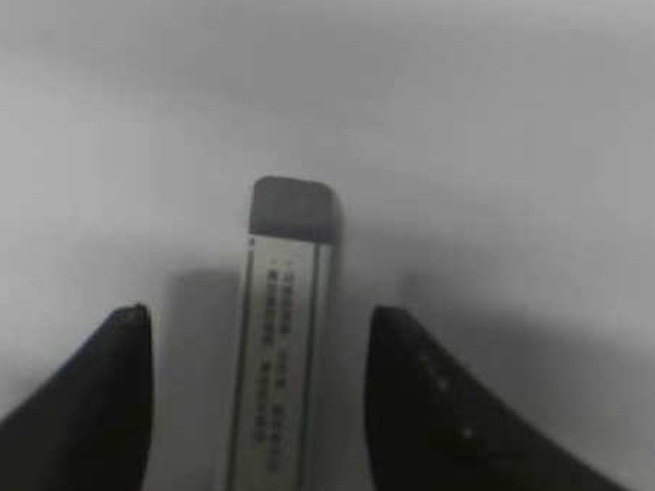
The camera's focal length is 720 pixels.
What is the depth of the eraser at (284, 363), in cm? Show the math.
True size: about 1.5 cm
Opposite edges: (237, 358), (320, 367)
Size in pixels = sqrt((320 - 237)^2 + (367 - 358)^2) = 83 px
Distance from the camera = focal length * true size / size in pixels = 720 * 1.5 / 83 = 13.0 cm
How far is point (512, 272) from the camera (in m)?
0.14
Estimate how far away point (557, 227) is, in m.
0.14
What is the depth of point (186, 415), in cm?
13.4
